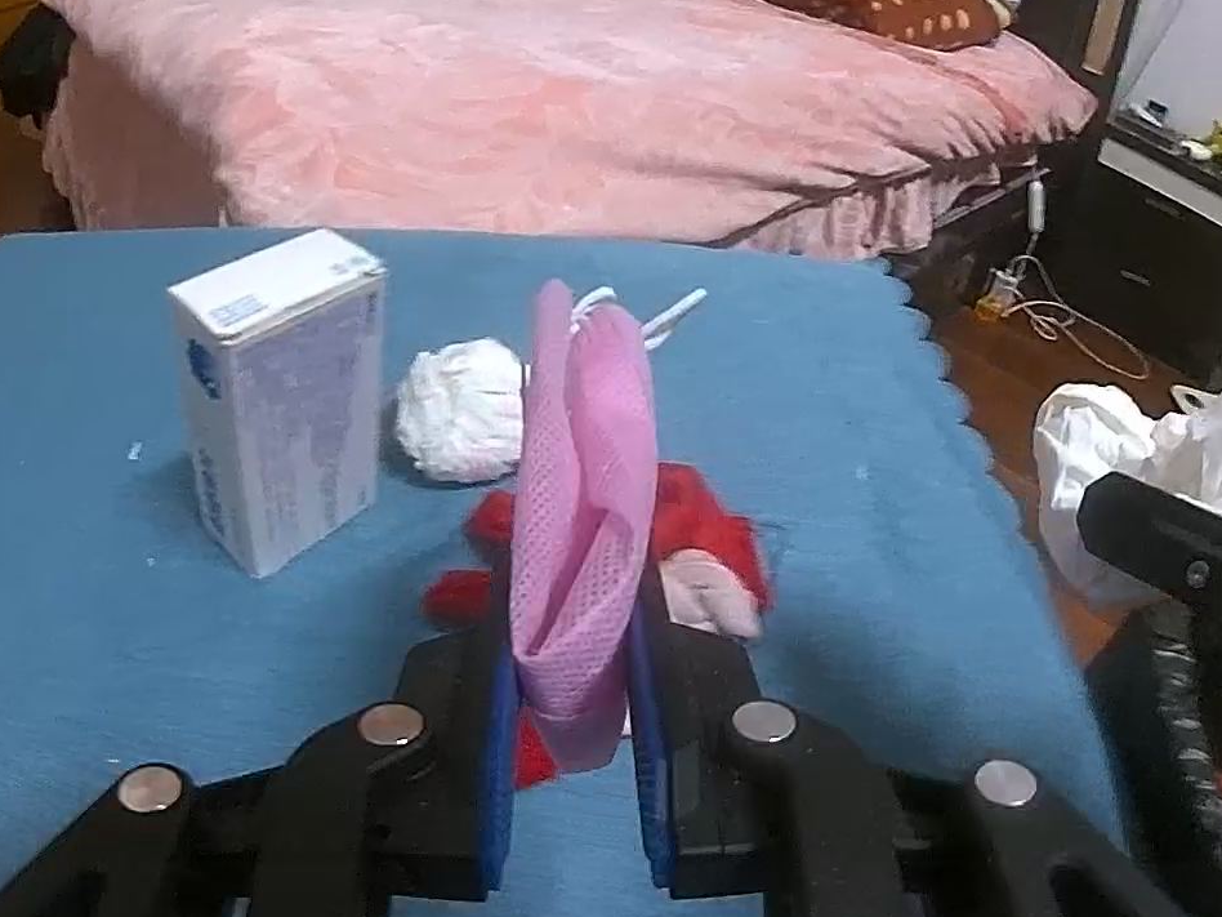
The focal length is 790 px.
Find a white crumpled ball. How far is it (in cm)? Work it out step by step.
Location: (458, 413)
Endpoints: (456, 482), (460, 342)
Apparent size = sqrt((460 - 456)**2 + (482 - 342)**2) = 140 px
Actual size ~ 5.1 cm
Distance = focal length * actual size / apparent size = 790 * 5.1 / 140 = 28.8 cm
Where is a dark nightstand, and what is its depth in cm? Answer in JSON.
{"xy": [1177, 212], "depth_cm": 135.2}
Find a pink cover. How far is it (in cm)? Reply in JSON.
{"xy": [548, 84], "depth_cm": 68.8}
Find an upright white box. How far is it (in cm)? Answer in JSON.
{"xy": [281, 392], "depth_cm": 20.7}
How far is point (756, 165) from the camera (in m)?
0.779
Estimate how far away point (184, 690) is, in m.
0.203
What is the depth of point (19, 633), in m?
0.204
